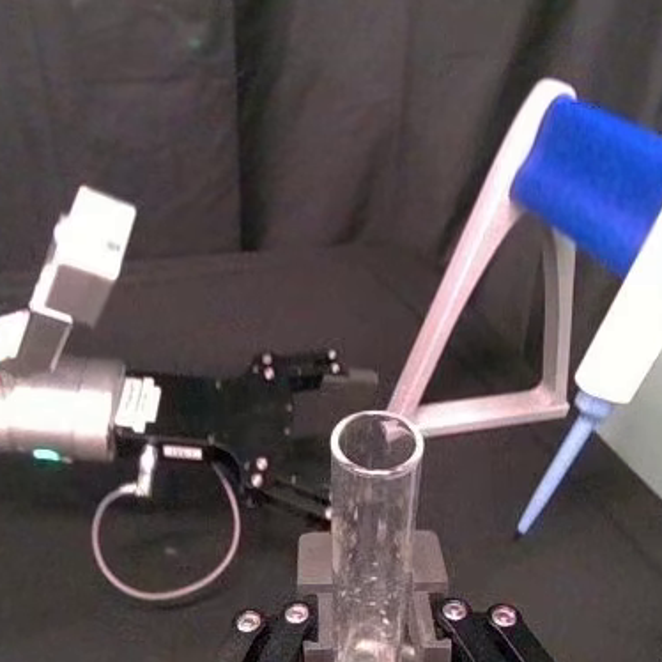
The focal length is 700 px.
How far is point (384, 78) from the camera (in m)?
0.744
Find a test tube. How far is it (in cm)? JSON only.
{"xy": [377, 446], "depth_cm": 13.5}
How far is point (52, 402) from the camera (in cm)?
36.4
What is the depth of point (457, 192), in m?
0.823
